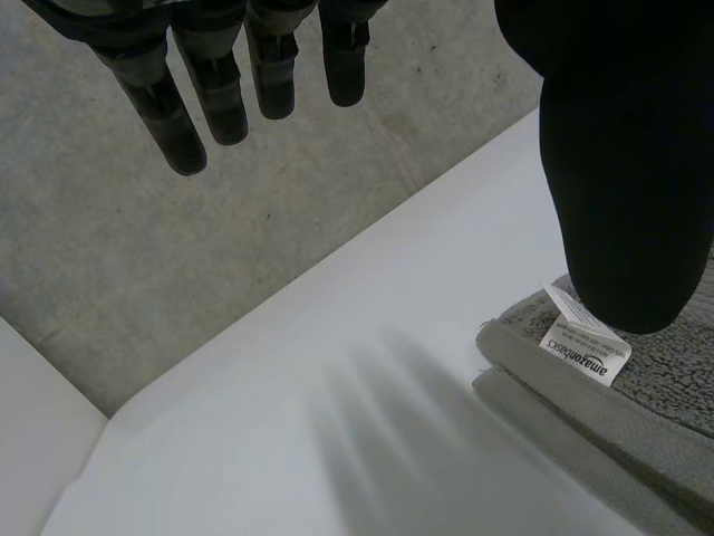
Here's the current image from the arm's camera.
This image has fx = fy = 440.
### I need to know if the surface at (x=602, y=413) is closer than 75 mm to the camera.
no

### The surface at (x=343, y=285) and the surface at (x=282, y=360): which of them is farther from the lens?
surface at (x=343, y=285)

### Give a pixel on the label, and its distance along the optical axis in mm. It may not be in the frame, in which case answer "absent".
(x=580, y=341), 221 mm

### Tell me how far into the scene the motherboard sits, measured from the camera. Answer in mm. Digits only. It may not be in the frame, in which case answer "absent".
absent

